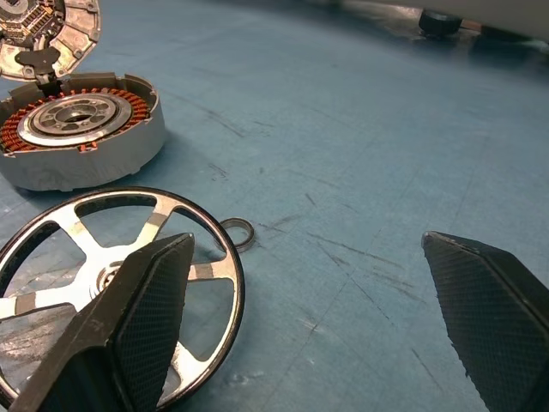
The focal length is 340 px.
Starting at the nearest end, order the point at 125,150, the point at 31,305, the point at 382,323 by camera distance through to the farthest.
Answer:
the point at 31,305 < the point at 382,323 < the point at 125,150

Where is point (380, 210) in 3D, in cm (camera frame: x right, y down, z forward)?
(6.1, 0.2, 19.1)

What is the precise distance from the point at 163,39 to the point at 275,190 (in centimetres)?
28.2

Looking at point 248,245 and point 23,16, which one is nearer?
point 248,245

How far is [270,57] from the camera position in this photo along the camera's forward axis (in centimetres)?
34.9

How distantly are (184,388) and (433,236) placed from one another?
0.088 meters

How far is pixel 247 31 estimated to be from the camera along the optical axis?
1.345ft

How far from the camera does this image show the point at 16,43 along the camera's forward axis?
196 millimetres

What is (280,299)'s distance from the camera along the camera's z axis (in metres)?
0.144

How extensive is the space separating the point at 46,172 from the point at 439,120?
277 mm

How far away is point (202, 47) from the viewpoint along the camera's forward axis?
362 millimetres

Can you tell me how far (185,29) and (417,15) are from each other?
0.318 m

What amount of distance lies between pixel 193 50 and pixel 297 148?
0.202m

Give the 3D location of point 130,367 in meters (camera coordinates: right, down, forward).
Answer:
(-0.026, 0.030, 0.063)

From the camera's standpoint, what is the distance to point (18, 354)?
0.122 meters

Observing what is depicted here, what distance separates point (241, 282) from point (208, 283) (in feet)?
0.088

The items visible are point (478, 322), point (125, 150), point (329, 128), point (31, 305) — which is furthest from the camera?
point (329, 128)

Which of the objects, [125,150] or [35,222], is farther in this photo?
[125,150]

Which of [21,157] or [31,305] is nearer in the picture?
[31,305]

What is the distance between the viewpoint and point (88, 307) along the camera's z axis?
6.4 centimetres

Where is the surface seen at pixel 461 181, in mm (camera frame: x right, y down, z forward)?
(123, -16, 217)

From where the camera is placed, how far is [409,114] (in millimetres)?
279

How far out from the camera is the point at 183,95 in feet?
0.909
